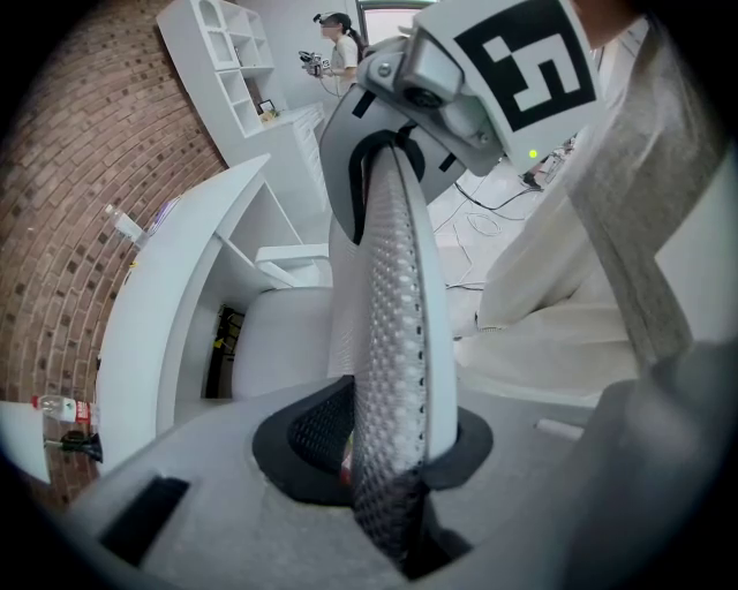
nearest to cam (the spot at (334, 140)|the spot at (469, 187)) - the spot at (334, 140)
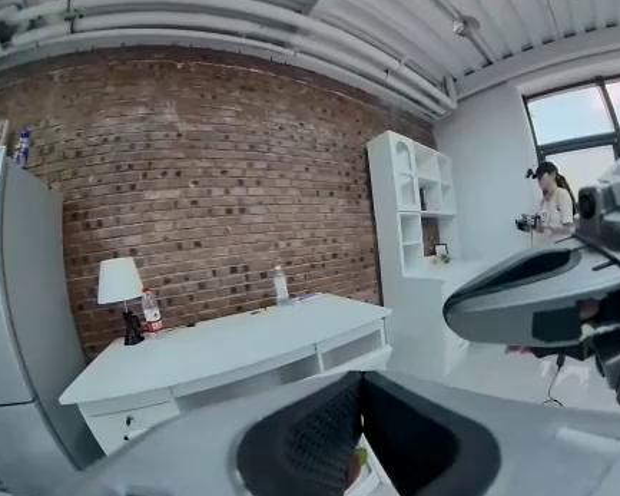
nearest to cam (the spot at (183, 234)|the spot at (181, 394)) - the spot at (181, 394)
